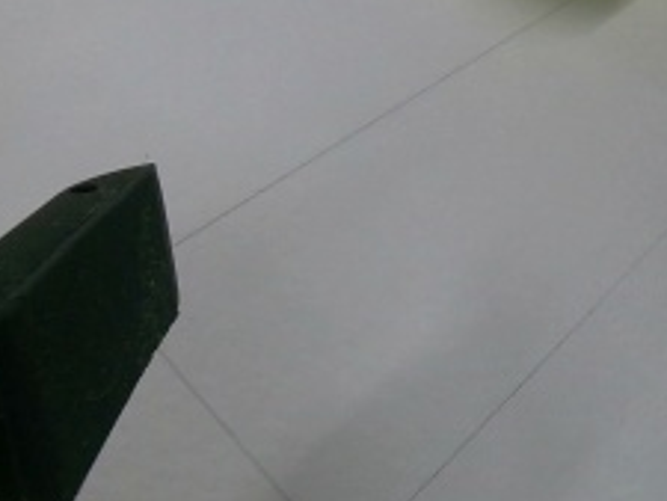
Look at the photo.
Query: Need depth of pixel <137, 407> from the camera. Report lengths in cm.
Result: 14.8 cm
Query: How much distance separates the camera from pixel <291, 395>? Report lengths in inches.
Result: 5.9 in
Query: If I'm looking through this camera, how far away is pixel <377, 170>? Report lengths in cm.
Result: 19.3 cm
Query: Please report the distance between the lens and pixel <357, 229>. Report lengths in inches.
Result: 7.1 in
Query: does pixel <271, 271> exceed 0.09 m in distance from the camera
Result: Yes
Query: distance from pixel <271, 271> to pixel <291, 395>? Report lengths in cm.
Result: 3.6 cm
